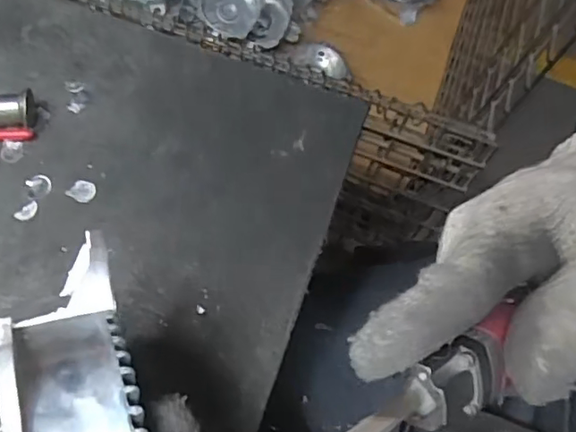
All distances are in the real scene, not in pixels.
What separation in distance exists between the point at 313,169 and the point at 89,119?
15.7 centimetres

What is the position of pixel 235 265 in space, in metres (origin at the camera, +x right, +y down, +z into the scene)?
(-0.034, 0.030, 0.353)

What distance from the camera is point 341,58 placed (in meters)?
1.195

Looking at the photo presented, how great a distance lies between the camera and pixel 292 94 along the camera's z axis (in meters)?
0.405

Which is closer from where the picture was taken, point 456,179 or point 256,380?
point 256,380

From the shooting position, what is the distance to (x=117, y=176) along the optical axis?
1.192 ft

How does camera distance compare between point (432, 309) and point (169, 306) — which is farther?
point (169, 306)

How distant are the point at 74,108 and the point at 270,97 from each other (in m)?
0.138

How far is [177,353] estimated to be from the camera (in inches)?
12.89

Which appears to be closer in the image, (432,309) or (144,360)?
(432,309)

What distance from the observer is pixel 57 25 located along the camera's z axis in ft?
1.321

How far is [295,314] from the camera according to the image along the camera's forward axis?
34.4 cm

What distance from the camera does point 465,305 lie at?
0.741 feet

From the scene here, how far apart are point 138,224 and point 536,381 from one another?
0.769 ft

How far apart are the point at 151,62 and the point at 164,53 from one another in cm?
1.2

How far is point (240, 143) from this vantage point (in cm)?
38.4

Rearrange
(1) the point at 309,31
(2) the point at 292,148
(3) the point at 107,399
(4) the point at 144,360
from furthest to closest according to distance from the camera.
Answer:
(1) the point at 309,31
(2) the point at 292,148
(4) the point at 144,360
(3) the point at 107,399

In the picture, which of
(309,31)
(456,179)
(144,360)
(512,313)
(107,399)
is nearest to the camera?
(107,399)

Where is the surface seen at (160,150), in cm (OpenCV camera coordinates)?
(-8.7, -4.5, 37.5)

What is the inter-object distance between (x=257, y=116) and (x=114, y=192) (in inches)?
4.37

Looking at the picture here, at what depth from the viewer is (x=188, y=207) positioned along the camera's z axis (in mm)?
366

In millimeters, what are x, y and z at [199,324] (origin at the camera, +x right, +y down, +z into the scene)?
(-53, 63, 334)

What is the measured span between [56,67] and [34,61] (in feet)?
0.056
